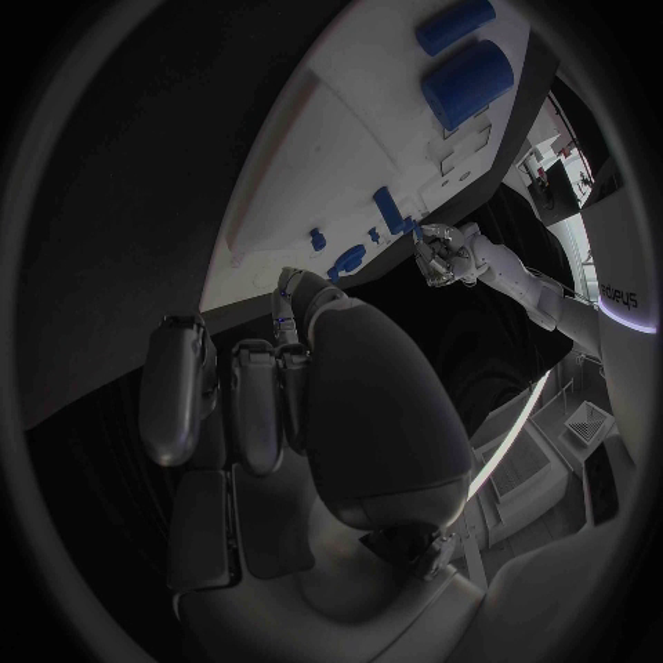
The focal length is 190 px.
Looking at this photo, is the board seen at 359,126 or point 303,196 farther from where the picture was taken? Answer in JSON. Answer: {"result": "point 303,196"}
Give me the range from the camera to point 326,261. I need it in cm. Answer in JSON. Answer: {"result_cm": 29.6}
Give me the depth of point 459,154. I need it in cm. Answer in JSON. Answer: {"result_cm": 12.8}
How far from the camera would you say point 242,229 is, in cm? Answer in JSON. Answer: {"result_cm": 10.6}
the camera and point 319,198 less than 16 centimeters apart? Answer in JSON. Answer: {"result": true}
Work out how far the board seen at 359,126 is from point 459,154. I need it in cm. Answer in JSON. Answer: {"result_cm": 13.6}
